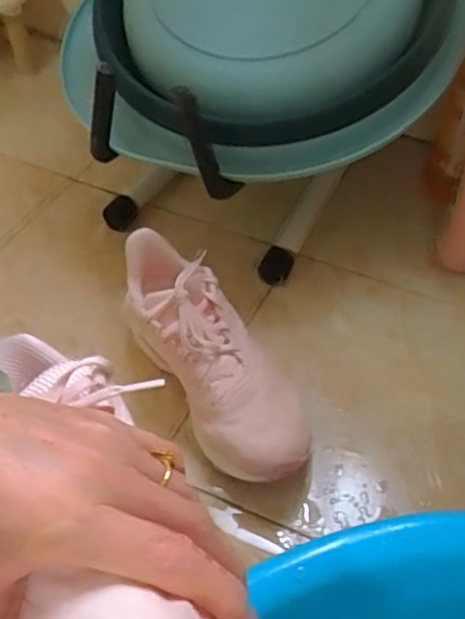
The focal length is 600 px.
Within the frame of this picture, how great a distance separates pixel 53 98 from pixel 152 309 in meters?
0.54

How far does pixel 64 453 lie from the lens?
0.22 metres

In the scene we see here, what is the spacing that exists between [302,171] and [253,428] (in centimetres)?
23.4

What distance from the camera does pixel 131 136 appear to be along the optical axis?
595mm

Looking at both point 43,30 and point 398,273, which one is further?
point 43,30

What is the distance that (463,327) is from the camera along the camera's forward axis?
60.3 cm

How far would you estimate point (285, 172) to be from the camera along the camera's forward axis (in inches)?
21.37

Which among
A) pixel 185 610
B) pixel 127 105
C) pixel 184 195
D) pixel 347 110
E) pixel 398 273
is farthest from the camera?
pixel 184 195

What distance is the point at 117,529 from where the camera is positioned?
205 millimetres

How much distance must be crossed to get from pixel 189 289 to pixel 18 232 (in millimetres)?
307

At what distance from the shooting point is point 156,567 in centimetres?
20.1

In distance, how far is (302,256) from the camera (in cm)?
68.8

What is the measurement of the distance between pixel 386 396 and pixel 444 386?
0.06 metres

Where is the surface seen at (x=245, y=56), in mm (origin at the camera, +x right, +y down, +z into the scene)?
(12, -216, 540)

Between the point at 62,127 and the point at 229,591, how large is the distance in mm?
775

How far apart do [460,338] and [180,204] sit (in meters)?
0.36

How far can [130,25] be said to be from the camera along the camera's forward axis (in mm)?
596

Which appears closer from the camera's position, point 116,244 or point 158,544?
point 158,544

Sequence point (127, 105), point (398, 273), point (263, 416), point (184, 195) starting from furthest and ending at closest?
point (184, 195) > point (398, 273) > point (127, 105) > point (263, 416)

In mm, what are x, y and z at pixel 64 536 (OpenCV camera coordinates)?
(-56, 77, 201)

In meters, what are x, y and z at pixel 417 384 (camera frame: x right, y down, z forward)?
(0.177, 0.072, 0.555)

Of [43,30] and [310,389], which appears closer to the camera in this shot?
[310,389]

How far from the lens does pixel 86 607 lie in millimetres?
199
